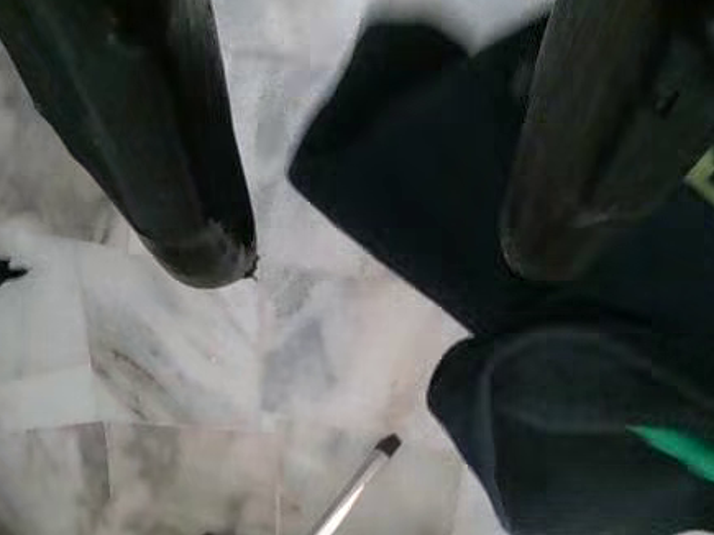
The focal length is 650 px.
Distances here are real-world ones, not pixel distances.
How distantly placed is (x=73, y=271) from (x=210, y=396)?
0.296m

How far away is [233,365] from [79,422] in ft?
1.180

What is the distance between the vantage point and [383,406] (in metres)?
0.985

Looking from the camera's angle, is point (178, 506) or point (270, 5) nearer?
point (270, 5)

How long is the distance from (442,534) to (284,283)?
1.599ft

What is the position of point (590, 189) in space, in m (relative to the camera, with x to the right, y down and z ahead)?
(0.026, -0.009, 0.076)

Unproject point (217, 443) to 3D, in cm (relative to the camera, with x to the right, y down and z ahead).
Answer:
(-23.8, 30.1, 109.4)

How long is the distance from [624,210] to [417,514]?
105.0 cm

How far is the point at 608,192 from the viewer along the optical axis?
75 mm

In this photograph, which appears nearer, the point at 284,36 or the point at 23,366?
the point at 284,36

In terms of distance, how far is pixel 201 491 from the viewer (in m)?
1.146

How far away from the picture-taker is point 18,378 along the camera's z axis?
1.154 metres

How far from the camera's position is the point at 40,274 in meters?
1.052

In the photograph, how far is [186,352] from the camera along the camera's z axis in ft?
3.408

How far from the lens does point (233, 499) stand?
1.133m

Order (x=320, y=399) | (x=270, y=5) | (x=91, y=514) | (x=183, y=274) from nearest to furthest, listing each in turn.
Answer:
(x=183, y=274) → (x=270, y=5) → (x=320, y=399) → (x=91, y=514)

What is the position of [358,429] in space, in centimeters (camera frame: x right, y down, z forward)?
(0.2, 25.3, 101.1)

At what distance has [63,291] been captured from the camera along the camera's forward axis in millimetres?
1052

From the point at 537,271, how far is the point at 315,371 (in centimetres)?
90.4

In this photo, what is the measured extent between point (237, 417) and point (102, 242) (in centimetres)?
35.0

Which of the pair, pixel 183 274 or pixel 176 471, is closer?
pixel 183 274

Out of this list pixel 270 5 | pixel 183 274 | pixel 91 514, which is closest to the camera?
pixel 183 274

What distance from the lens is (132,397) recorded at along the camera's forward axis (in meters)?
1.104
